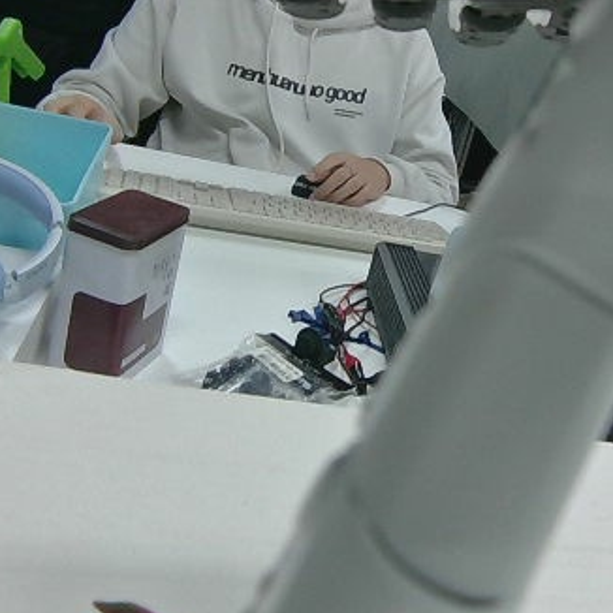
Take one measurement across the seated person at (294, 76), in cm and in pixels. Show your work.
Physical span ≈ 55.8 cm
Opposite edges: (118, 25), (444, 121)
Span in the image = √((444 − 118)² + (121 − 25)²) = 340 px
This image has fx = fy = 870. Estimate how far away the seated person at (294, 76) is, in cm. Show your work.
Distance = focal length × physical span ÷ span in the image = 870 × 55.8 ÷ 340 = 142.8 cm
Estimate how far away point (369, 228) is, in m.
1.064
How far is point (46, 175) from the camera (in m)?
0.906
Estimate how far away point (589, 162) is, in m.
0.083
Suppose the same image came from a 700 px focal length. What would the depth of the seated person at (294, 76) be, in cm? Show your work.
Distance = focal length × physical span ÷ span in the image = 700 × 55.8 ÷ 340 = 114.9 cm
